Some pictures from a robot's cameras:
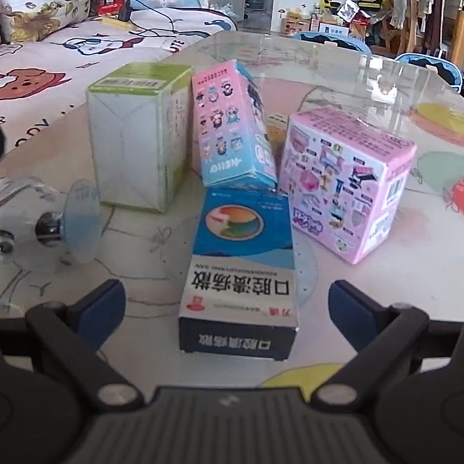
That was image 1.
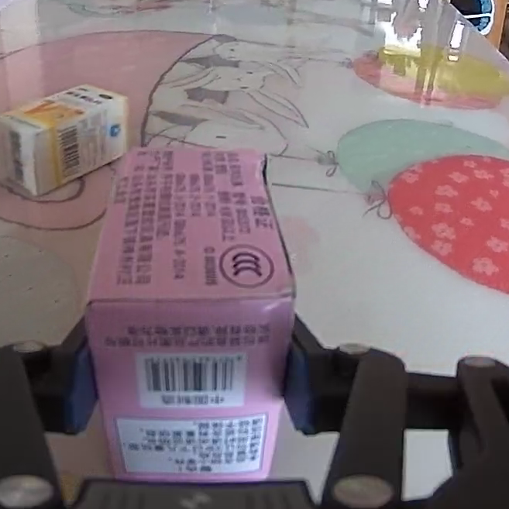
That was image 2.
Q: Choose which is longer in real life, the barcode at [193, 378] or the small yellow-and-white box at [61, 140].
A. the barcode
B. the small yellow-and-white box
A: B
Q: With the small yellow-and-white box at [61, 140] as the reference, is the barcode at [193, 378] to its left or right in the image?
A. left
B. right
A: B
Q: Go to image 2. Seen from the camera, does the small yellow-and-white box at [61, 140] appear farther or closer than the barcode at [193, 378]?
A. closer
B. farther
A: B
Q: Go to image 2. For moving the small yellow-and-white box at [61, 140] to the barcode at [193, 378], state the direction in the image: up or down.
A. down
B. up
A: A
